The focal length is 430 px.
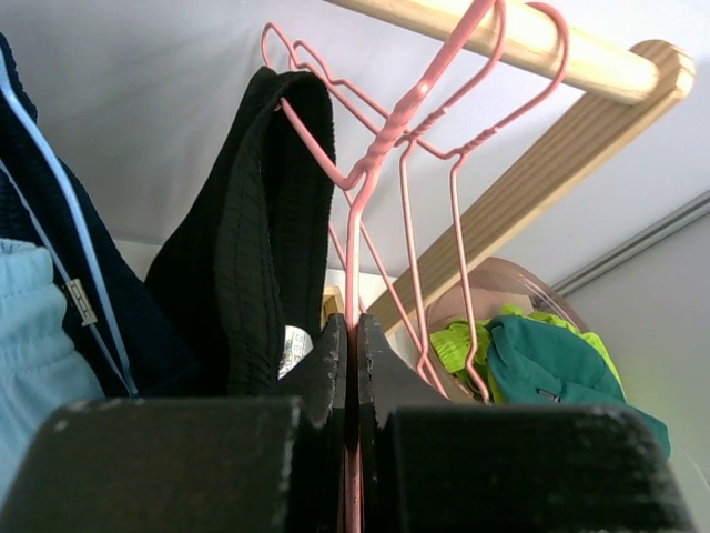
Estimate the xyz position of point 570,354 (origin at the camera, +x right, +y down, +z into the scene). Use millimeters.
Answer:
(355, 137, 715)

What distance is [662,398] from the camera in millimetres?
830

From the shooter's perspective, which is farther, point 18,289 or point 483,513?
point 18,289

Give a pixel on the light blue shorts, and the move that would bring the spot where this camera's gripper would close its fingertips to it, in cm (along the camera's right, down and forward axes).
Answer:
[33, 333], offset (-12.6, 0.7, 2.1)

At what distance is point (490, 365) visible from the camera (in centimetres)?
67.7

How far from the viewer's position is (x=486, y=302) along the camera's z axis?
94.0cm

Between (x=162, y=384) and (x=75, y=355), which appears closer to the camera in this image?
(x=75, y=355)

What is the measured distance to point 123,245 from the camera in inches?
26.20

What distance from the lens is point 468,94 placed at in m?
0.526

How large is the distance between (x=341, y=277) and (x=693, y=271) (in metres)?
0.664

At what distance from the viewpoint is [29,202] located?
0.867 feet

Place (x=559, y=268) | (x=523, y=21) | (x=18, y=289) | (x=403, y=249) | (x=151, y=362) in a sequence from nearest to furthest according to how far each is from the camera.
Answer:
1. (x=18, y=289)
2. (x=523, y=21)
3. (x=151, y=362)
4. (x=403, y=249)
5. (x=559, y=268)

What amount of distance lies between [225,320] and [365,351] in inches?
4.01

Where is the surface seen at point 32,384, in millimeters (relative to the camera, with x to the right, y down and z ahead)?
(-131, 45, 173)

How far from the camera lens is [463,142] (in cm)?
59.5

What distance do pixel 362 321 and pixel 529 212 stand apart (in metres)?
0.280

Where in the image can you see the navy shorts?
(44, 189)

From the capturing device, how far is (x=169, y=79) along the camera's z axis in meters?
0.454

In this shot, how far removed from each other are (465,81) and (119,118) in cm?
40.0

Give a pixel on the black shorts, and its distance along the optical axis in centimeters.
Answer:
(261, 221), 20.2 centimeters
